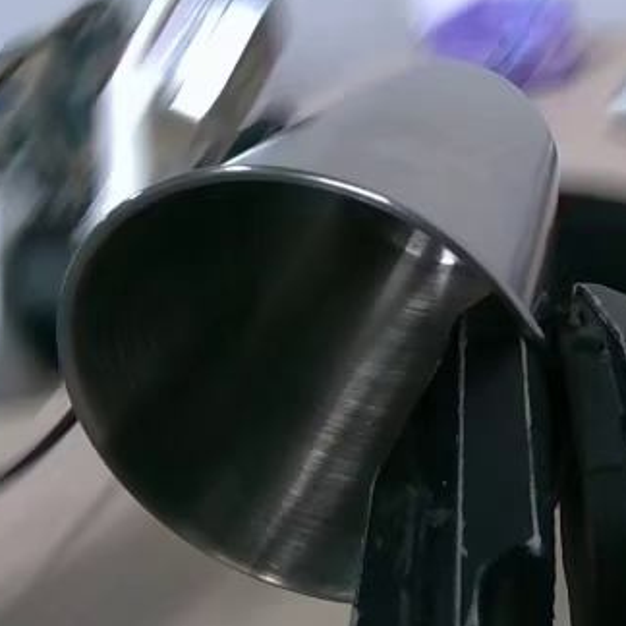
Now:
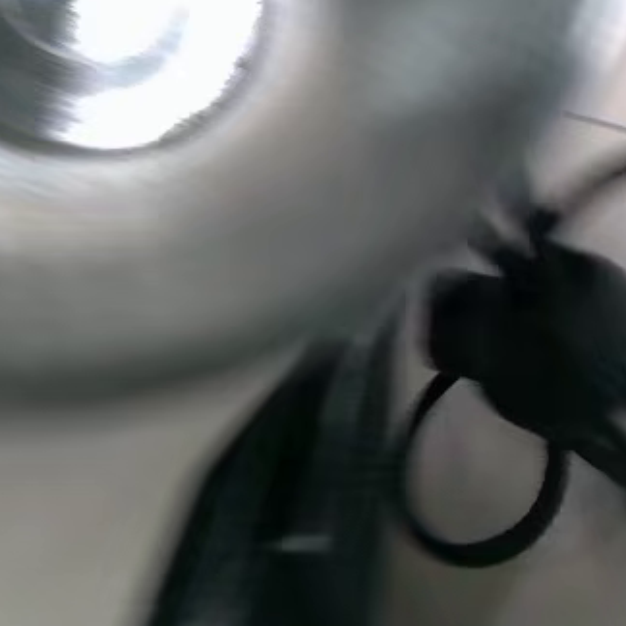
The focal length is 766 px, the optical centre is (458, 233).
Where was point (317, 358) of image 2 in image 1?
on the gripper
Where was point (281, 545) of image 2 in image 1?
on the gripper
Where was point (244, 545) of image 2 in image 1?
on the gripper
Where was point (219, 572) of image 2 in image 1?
on the gripper
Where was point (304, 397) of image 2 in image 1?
on the gripper
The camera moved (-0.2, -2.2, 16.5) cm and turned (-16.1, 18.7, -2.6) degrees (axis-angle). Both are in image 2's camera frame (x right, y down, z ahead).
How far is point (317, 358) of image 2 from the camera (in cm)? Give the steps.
In image 1: it moves with the camera, so can't triangulate
Depth by eye ≈ 8.1 cm
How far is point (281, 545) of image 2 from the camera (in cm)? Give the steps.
In image 1: it moves with the camera, so can't triangulate
Depth by eye ≈ 6.3 cm
